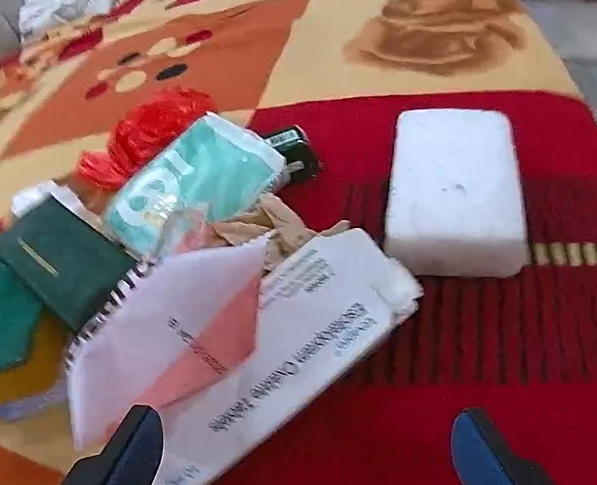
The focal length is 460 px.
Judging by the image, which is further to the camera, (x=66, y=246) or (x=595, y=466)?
(x=66, y=246)

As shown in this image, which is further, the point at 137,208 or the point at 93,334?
the point at 137,208

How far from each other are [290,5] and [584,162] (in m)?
0.369

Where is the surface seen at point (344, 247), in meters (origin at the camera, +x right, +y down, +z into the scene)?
(0.017, 0.002, 0.169)

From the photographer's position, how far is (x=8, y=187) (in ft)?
1.231

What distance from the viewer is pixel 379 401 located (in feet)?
0.523

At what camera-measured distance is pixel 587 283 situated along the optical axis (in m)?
0.166

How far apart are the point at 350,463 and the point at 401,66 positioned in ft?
0.893

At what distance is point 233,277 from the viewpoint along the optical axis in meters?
0.133

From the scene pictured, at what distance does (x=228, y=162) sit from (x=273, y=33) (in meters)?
0.258

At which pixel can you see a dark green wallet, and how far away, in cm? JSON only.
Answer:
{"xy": [59, 262], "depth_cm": 18.6}

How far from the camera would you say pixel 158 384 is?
130 millimetres

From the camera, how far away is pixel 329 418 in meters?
0.160

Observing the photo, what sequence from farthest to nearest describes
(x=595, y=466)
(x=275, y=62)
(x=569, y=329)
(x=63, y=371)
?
1. (x=275, y=62)
2. (x=63, y=371)
3. (x=569, y=329)
4. (x=595, y=466)

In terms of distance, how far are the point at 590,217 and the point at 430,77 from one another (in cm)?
15.4

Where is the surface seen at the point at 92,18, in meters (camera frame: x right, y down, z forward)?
(-0.605, -0.687, 1.151)

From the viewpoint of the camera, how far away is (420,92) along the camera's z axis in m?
0.283

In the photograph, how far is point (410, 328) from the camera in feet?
0.576
